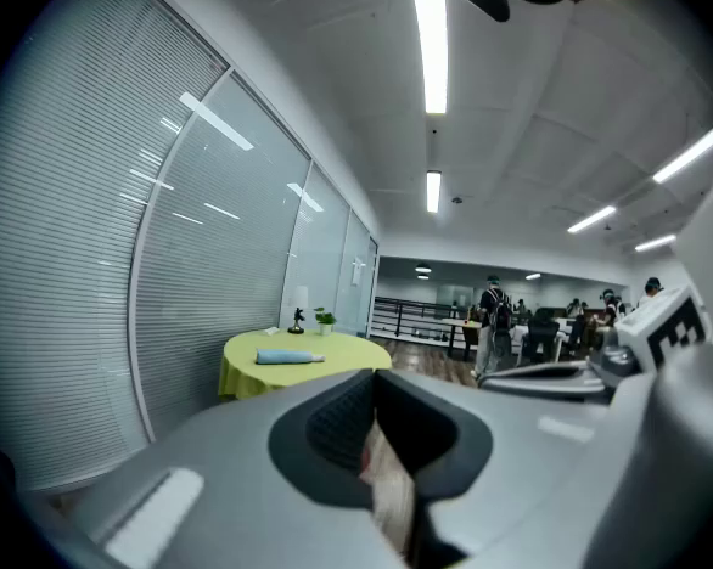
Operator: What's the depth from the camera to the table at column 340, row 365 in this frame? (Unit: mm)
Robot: Depth: 906 mm.
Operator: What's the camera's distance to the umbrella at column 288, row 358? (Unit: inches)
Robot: That's 32.5 in.
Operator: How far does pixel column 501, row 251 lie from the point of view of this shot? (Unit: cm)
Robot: It's 362.7 cm away.
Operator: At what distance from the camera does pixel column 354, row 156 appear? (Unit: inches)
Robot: Its depth is about 98.7 in.
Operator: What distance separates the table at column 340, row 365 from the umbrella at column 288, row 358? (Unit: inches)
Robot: About 10.2 in apart.
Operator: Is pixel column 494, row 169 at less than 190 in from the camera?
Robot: yes
